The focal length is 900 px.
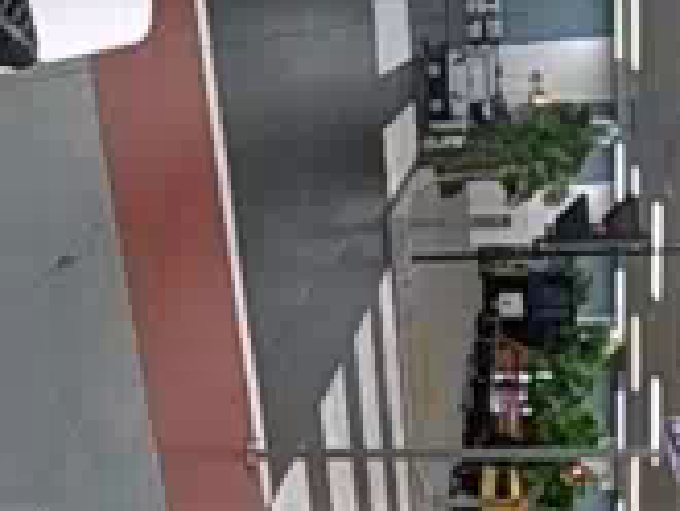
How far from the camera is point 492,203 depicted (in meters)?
9.328

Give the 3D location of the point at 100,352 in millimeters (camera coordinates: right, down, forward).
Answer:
(-600, 245, 2285)

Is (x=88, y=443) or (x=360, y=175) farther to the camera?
(x=360, y=175)

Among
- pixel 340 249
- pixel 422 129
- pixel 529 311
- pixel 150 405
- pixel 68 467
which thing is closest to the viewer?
pixel 68 467

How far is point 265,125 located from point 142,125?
1.289m

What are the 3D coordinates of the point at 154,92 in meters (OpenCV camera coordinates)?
(-0.547, -0.481, 2.705)

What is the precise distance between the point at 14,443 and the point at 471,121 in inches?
329.45

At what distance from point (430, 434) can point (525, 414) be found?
3.932 m

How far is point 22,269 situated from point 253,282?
1652 mm

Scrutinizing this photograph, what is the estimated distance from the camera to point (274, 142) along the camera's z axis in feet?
12.926

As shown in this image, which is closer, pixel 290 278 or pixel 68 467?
pixel 68 467

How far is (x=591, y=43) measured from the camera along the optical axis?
14658mm

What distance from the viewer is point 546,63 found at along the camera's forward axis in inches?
581.54

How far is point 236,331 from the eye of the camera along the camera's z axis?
10.953ft

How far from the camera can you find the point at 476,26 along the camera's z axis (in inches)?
583.49

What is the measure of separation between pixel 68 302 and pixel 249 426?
4.721 ft

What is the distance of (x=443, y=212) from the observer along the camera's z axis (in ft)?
31.339

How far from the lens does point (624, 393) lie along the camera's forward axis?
14421mm

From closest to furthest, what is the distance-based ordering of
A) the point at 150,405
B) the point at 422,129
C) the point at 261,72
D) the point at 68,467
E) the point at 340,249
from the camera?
the point at 68,467 < the point at 150,405 < the point at 261,72 < the point at 340,249 < the point at 422,129

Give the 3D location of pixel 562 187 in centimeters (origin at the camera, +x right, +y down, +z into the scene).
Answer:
(230.3, -70.1, 916.4)

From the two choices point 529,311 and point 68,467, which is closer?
point 68,467

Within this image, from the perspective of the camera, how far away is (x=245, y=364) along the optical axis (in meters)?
3.391

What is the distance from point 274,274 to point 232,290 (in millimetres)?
563
